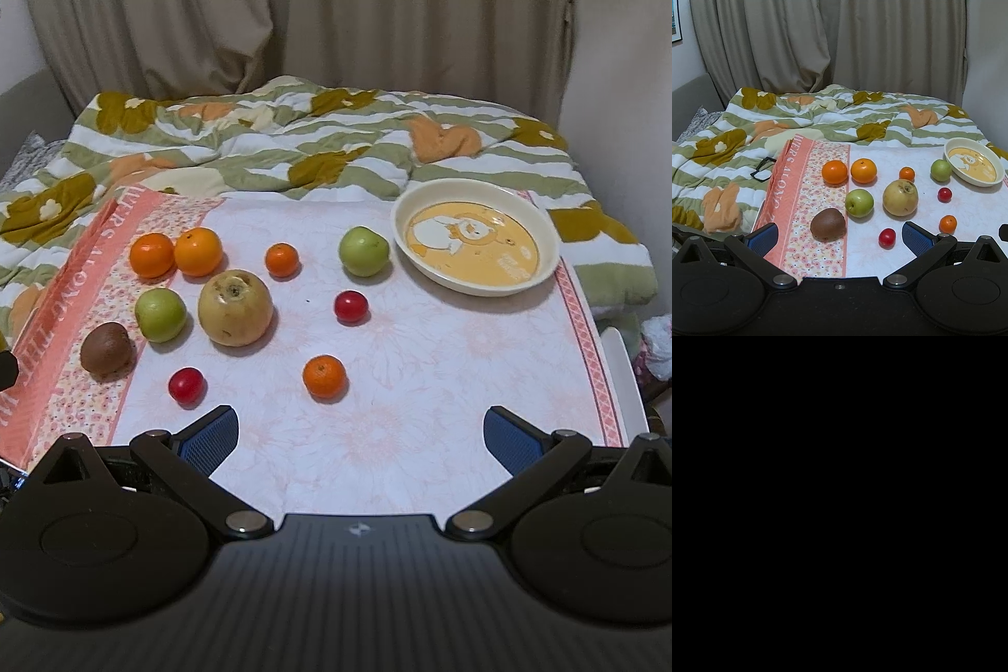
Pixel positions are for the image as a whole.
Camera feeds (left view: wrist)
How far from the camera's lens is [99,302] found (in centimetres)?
42.0

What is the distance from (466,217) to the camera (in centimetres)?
45.6

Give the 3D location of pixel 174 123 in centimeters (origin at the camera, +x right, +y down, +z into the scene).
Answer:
(-50.5, -64.1, 97.9)

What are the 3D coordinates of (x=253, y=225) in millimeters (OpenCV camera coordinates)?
(-108, -142, 478)

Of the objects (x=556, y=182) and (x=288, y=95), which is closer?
(x=556, y=182)

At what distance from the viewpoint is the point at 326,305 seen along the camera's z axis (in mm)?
392

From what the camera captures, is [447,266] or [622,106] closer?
[447,266]

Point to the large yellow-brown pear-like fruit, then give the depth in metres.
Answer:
(234,308), 0.331 metres

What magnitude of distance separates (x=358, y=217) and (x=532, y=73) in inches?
51.99

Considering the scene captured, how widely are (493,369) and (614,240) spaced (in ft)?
1.49

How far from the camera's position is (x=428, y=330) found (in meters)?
0.37

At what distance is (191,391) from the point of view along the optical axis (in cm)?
32.5

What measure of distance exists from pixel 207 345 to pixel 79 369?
16.3cm

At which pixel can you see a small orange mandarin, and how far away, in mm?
(324,376), 317 mm

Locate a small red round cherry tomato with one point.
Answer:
(187, 383)

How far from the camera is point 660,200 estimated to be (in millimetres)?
661

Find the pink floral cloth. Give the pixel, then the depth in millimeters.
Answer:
(404, 372), 343 millimeters

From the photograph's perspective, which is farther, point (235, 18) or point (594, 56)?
point (235, 18)

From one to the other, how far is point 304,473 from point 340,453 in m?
0.03

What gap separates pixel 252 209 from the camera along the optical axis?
50.0 centimetres

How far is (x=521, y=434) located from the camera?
4.07 inches
